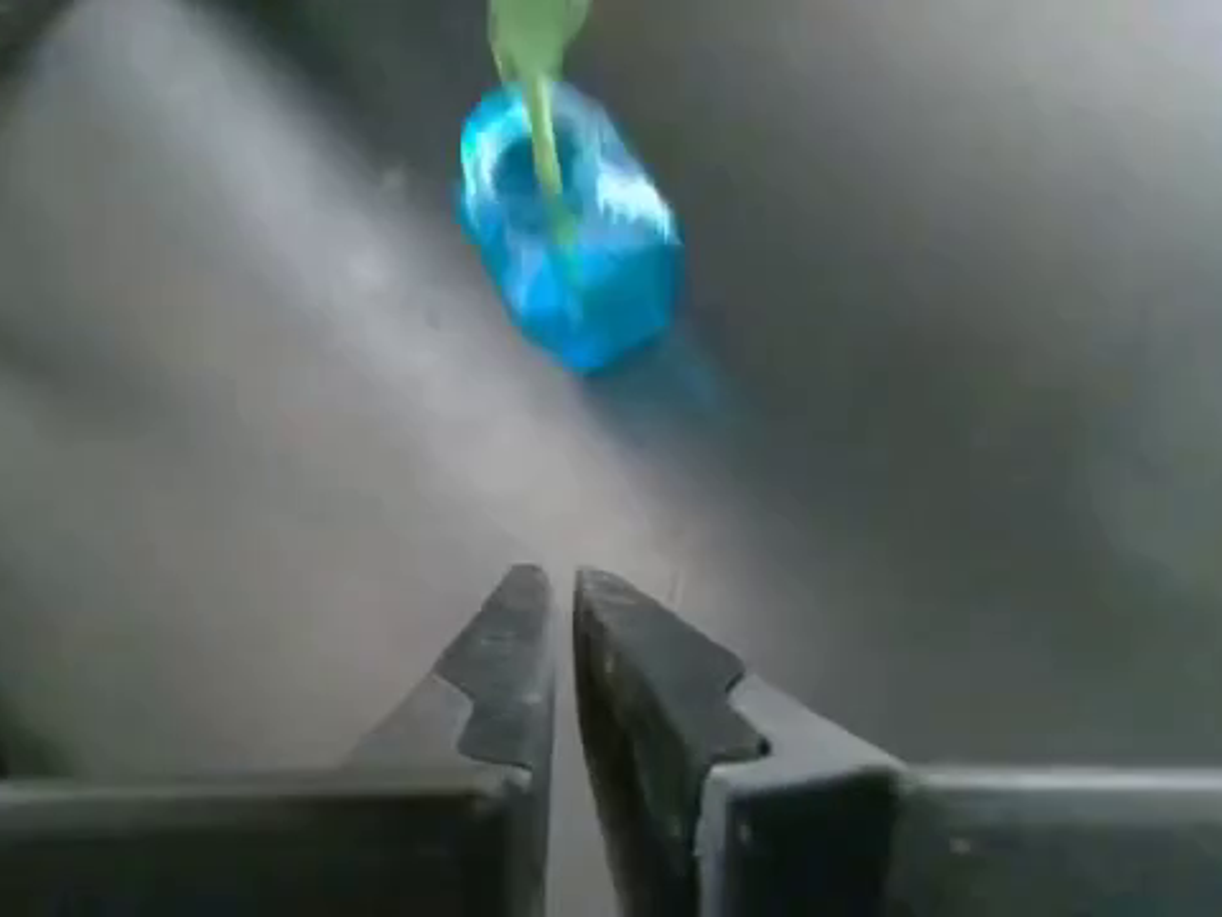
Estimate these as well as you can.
Prompt: What's the actual width across the blue vase? A rough figure will do.
Response: 7cm

Prompt: Before I go further, how long is the blue vase? A rough figure will do.
Response: 12cm

